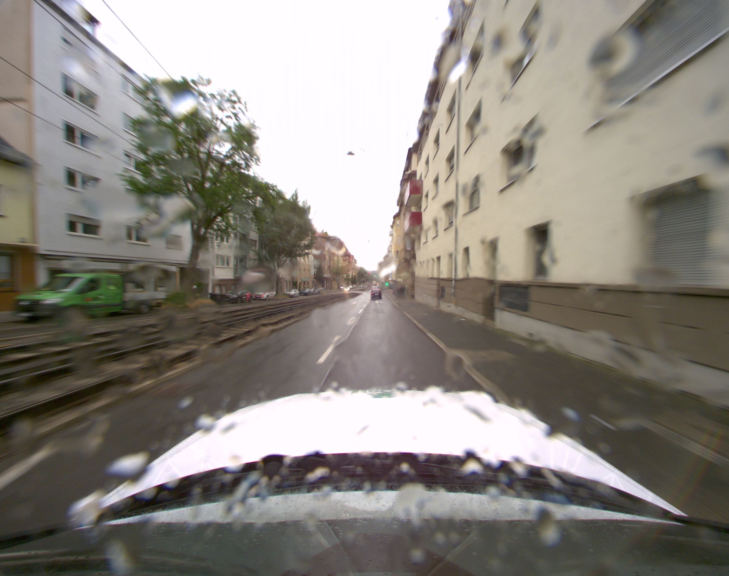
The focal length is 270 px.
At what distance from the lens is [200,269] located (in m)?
30.1

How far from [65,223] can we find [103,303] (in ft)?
21.6

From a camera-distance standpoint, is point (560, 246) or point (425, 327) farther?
point (425, 327)

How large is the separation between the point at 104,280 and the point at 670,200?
20622mm

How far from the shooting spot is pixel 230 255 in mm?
34687

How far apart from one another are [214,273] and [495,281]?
102 ft

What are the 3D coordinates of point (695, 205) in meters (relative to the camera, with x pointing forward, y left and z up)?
(3.67, -4.39, 1.08)

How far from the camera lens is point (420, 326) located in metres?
10.5

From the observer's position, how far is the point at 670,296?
3672 millimetres

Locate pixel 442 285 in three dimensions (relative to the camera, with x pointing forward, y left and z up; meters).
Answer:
(16.85, -4.51, 0.05)

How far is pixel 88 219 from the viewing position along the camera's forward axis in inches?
684

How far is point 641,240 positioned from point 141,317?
1910 centimetres

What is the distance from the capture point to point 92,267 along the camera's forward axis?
17.8 metres

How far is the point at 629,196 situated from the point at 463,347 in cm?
410

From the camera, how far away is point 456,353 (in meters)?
6.09

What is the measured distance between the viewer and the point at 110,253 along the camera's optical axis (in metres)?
18.7

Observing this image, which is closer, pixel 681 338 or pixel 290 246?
pixel 681 338

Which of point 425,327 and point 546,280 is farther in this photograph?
point 425,327

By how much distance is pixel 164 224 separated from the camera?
2340cm

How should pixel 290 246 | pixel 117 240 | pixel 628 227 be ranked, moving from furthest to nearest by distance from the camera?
pixel 290 246, pixel 117 240, pixel 628 227

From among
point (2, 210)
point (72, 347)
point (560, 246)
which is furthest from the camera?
point (2, 210)

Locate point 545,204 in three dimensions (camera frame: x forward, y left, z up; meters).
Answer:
(6.52, -4.20, 1.92)

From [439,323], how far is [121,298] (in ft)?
55.2
